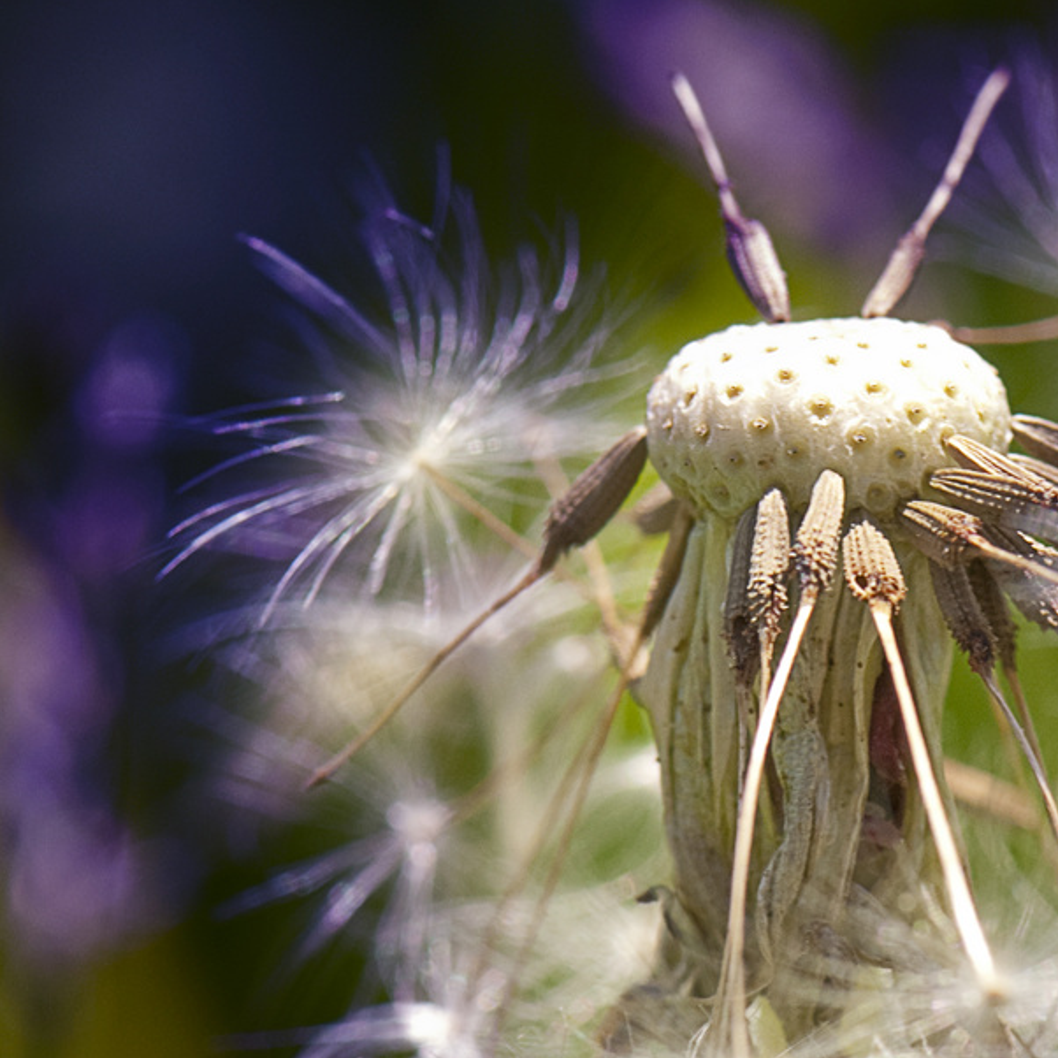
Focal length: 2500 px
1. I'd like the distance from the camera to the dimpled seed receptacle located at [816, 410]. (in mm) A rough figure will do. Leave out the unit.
60
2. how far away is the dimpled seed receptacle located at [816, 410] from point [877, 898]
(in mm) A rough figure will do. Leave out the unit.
13
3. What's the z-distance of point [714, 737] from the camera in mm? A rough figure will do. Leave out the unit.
63
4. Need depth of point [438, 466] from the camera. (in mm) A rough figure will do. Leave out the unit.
79
